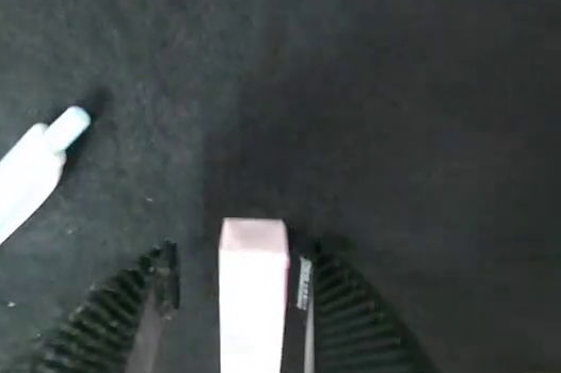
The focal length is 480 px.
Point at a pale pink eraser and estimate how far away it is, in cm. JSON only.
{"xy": [254, 312], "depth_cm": 12.4}
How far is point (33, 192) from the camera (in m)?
0.124
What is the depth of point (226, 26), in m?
0.100
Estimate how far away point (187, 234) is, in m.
0.128
